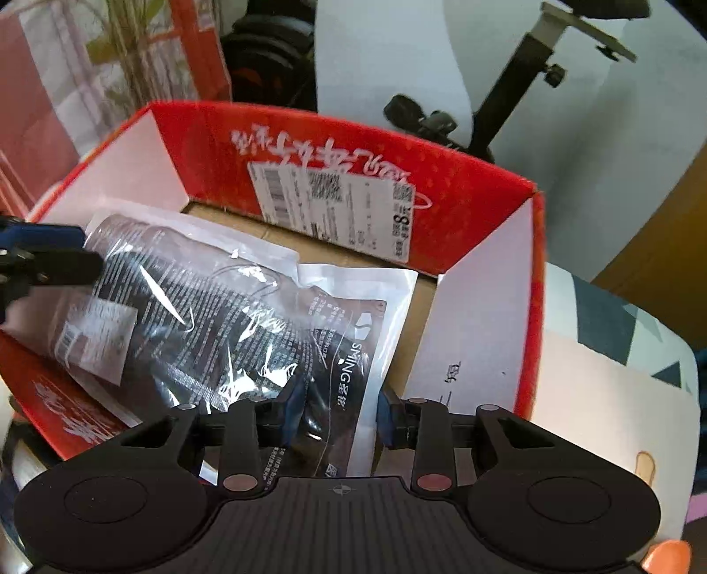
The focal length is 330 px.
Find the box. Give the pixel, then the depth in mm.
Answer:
(442, 212), 202 mm

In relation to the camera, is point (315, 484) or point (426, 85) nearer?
point (315, 484)

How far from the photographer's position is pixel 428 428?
84 millimetres

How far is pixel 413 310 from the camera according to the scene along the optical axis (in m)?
0.250

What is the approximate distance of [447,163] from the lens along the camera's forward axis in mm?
171

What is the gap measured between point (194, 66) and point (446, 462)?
757 mm

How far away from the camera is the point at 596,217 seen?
1.737ft

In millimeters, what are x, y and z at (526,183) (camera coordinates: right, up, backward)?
(107, 72, -159)

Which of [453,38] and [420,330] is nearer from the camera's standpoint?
[420,330]

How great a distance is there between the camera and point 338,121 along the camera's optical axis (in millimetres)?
178

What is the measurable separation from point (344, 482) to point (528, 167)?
112.9 cm

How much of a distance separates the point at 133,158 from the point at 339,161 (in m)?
0.177

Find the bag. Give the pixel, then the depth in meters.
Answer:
(248, 318), 0.160 meters

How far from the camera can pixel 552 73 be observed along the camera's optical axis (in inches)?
16.12

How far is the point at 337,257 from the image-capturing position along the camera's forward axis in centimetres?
27.4

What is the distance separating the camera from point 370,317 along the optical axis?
148 millimetres

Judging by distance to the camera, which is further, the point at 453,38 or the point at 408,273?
the point at 453,38

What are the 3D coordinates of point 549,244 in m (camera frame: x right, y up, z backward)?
(0.597, 0.181, -0.792)

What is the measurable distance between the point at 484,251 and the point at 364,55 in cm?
58.5
